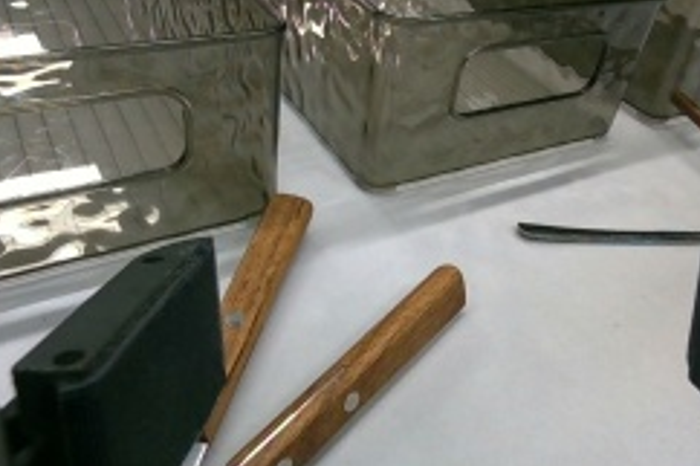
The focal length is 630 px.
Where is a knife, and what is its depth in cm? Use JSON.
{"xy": [279, 452], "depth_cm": 15.8}
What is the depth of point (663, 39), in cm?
33.0
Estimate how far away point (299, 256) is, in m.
0.23
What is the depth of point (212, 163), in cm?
21.3
